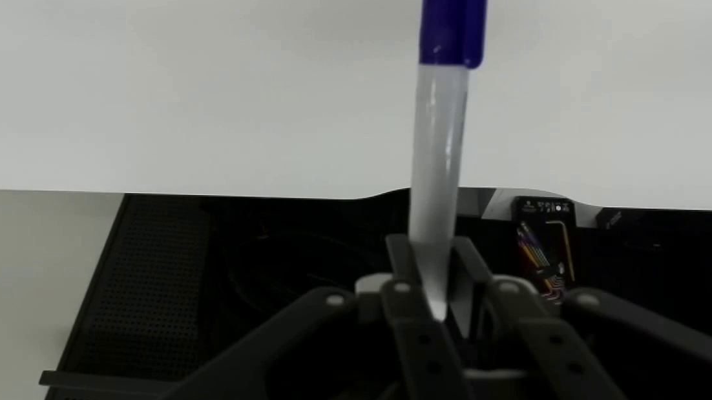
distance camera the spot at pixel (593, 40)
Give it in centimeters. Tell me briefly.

34.2 cm, roughly.

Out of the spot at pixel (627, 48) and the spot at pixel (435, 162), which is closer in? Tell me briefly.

The spot at pixel (435, 162), I think.

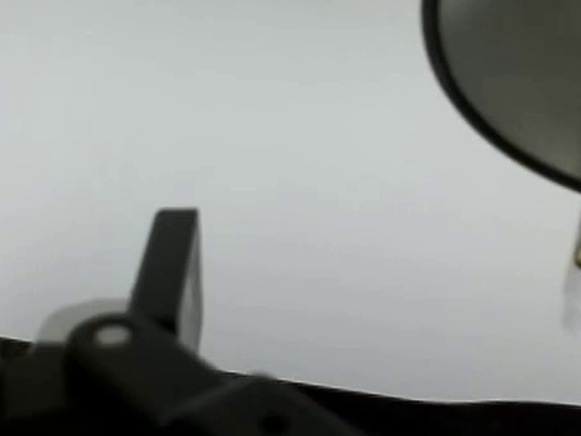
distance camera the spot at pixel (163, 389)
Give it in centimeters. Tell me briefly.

10.5 cm, roughly.

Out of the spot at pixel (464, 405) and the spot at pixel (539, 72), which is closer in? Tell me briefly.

The spot at pixel (539, 72), I think.

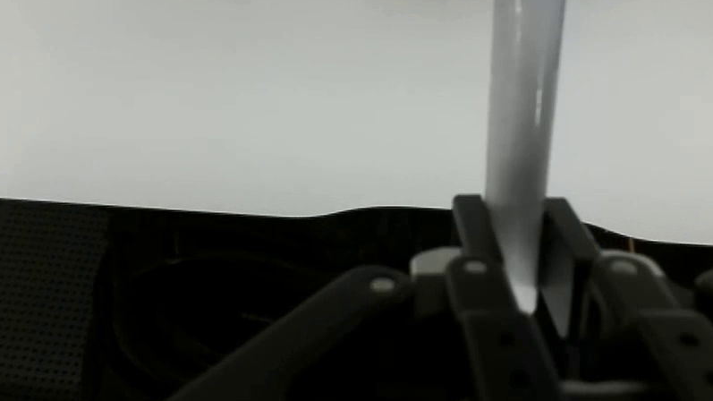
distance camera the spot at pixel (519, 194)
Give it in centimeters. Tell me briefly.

15.5 cm, roughly.

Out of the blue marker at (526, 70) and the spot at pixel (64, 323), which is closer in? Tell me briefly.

The blue marker at (526, 70), I think.

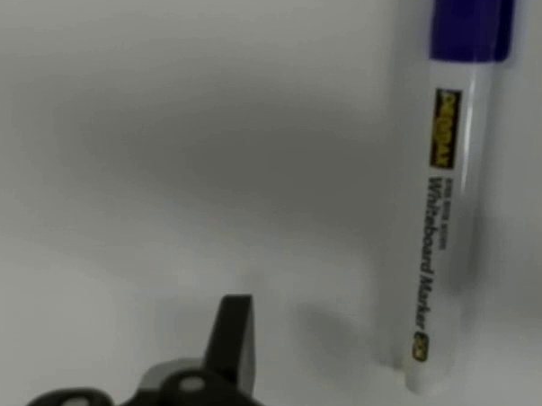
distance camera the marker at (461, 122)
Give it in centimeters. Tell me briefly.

15.8 cm, roughly.

